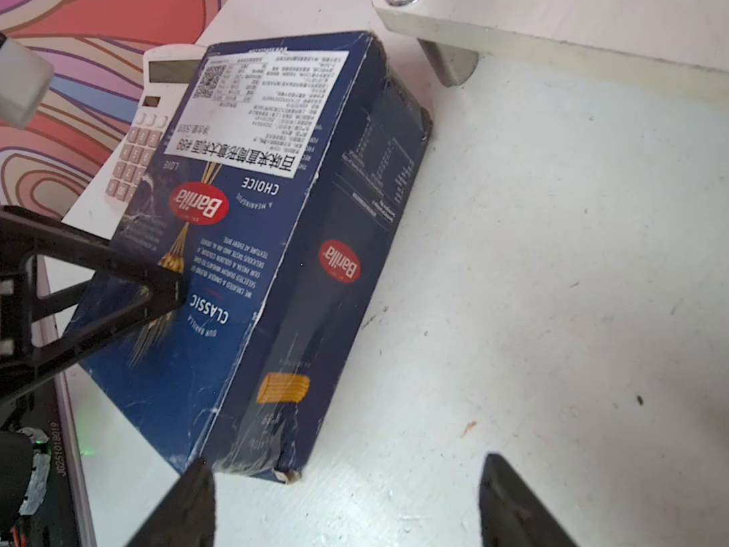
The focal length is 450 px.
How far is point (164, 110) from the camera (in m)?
0.40
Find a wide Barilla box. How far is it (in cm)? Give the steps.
Pixel: (267, 202)
Edge pixels: (167, 459), (332, 33)
Span in the image = √((332 - 167)² + (459 - 33)²) = 457 px
Physical span ≈ 19.9 cm
Depth = focal length · physical span / span in the image = 450 · 19.9 / 457 = 19.6 cm
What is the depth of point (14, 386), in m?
0.17
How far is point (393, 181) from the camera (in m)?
0.24
